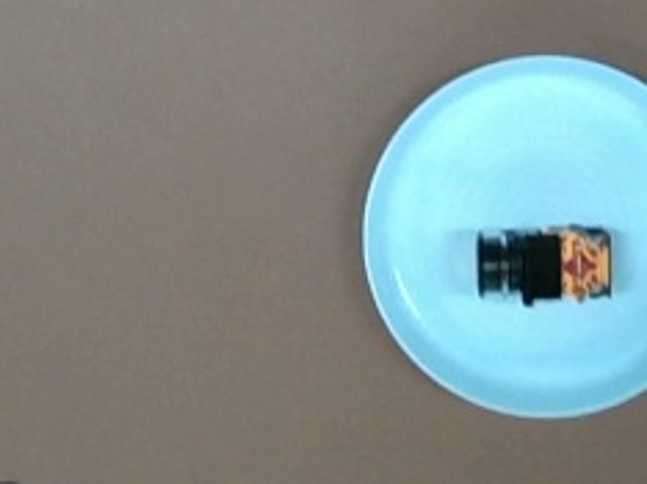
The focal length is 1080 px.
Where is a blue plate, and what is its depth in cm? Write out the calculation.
Pixel: (537, 142)
Endpoints: (546, 56), (546, 416)
Apparent span = 416 - 56 = 360 px
Actual span ≈ 18.5 cm
Distance from the camera = focal length × actual span / apparent span = 1080 × 18.5 / 360 = 55.5 cm
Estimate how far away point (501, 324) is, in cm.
56.4
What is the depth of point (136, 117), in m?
0.575
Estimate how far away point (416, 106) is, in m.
0.564
